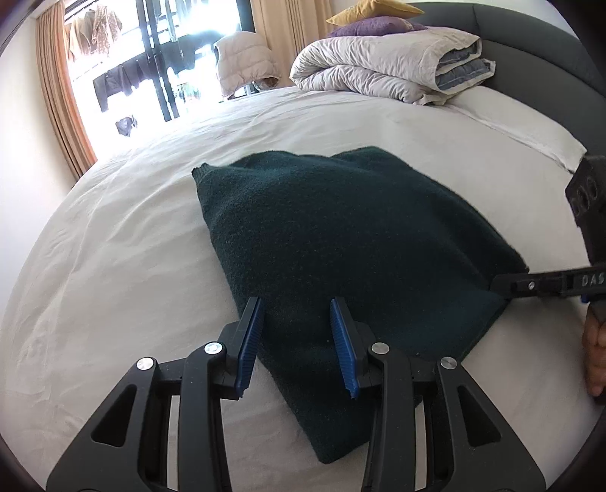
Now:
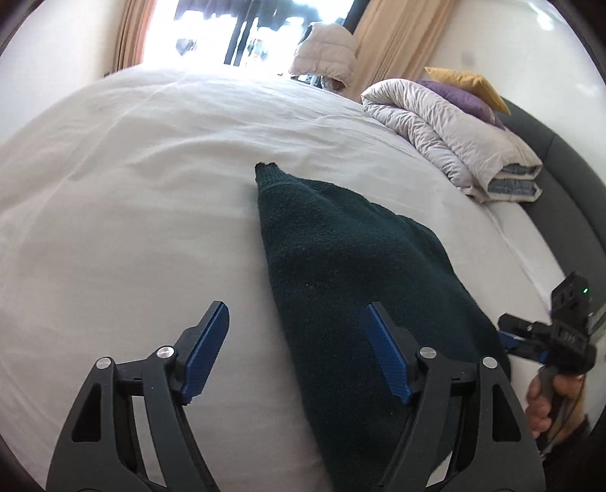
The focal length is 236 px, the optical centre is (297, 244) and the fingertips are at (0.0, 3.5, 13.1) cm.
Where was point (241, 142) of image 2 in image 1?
[186, 177]
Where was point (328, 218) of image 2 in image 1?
[242, 179]
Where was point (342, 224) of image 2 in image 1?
[257, 178]
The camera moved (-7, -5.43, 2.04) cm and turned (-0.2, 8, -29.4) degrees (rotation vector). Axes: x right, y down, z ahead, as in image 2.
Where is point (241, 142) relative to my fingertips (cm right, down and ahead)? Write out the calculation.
Same point in image 1: (186, 177)
Lens distortion: too large to triangulate
Depth ≈ 26.8 cm
Right of the camera ≈ -6.9 cm
Down from the camera ≈ -12.8 cm
Offset = (right, down, depth) − fingertips = (-6.9, -12.8, 26.8) − (0.0, 3.5, 13.1) = (-6.9, -16.3, 13.7) cm
Between the fingers? no
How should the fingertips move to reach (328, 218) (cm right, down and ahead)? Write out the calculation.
Same point in image 1: (242, 179)
Lens distortion: small
Corrected for the turn = (242, 179) rotated by (0.2, -8, 29.4) degrees = (249, 148)
Shift in x = 249 − 328 = -79 px
Pixels from centre = 249 − 297 = -48 px
Depth = (focal length × move right − pixels from centre × move ahead) ÷ shift = (236 × (-7) − (-48) × 2.04) ÷ (-79) = (-1652 − (-97.92)) ÷ (-79) = -1554.08 ÷ (-79) = 19.7 cm
Right of the camera = (x − centre x) × depth ÷ focal length = (328 − 297) × 19.7 ÷ 236 = 2.6 cm
Down from the camera = (y − centre y) × depth ÷ focal length = (218 − 244) × 19.7 ÷ 236 = -2.2 cm
Offset = (right, down, depth) − fingertips = (2.6, -2.2, 19.7) − (0.0, 3.5, 13.1) = (2.6, -5.7, 6.6) cm
Between the fingers? no
